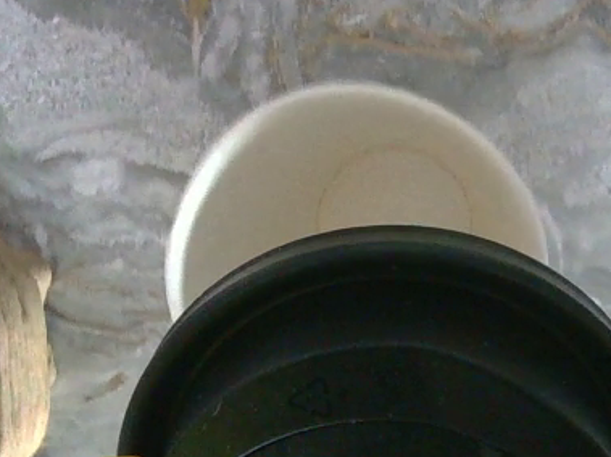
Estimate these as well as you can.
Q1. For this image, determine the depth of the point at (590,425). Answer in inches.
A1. 3.0 in

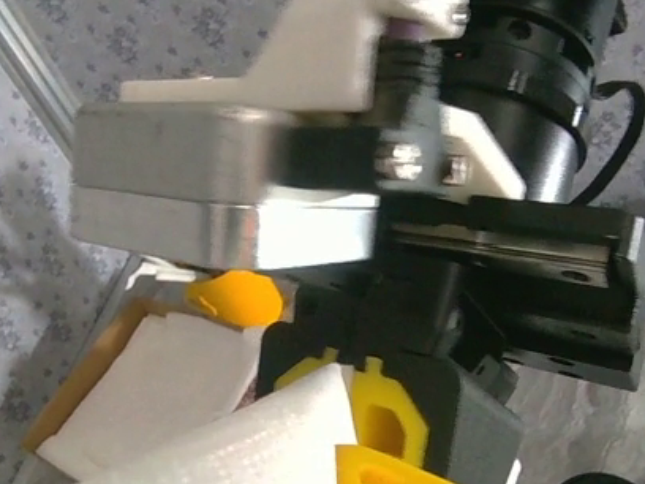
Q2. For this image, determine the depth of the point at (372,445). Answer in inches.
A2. 5.3 in

